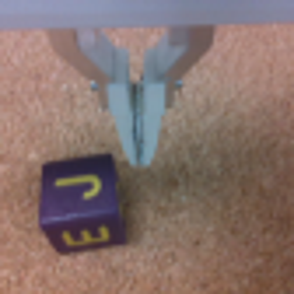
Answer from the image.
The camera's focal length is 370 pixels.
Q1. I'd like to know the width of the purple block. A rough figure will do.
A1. 0.04 meters.

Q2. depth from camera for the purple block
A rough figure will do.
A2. 0.17 meters.

